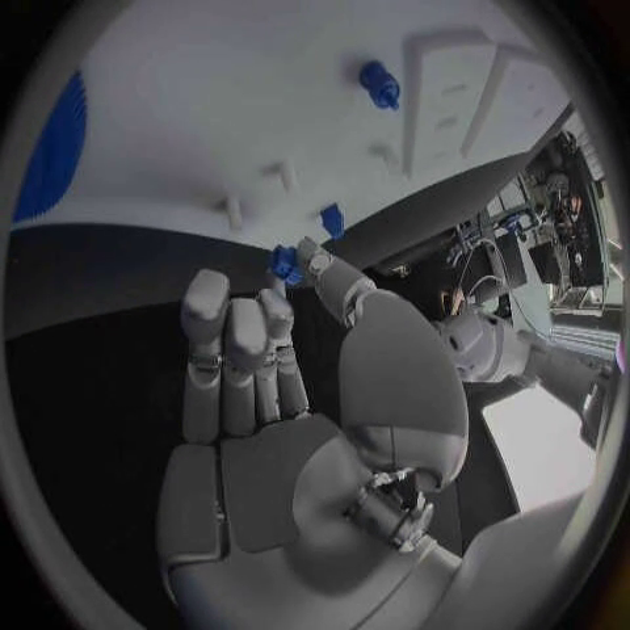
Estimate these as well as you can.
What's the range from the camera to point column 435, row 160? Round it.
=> 13 cm
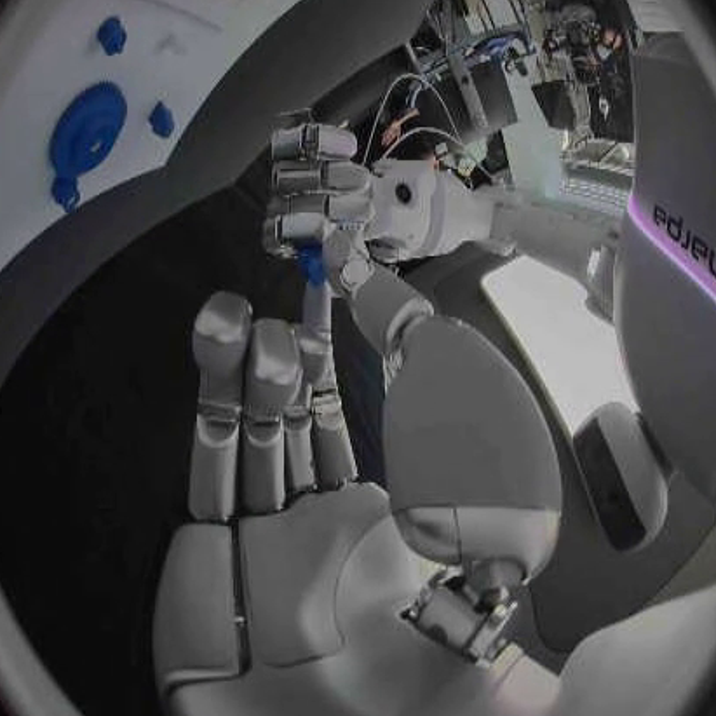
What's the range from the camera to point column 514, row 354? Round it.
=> 160 cm
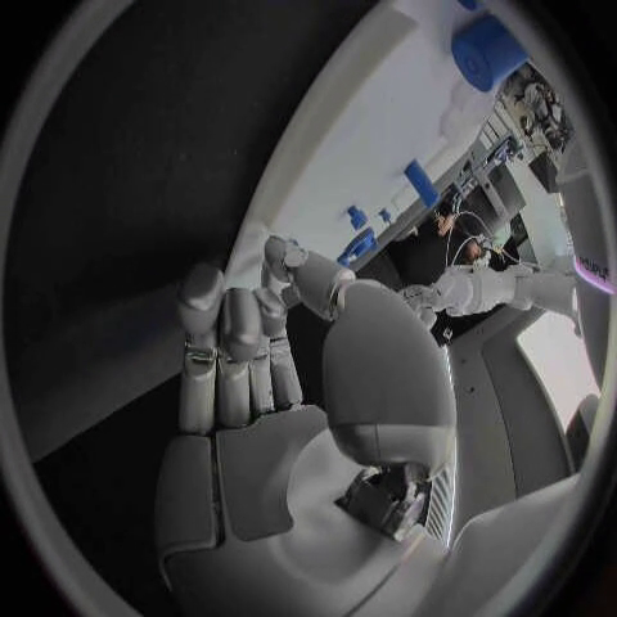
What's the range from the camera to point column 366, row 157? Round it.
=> 8 cm
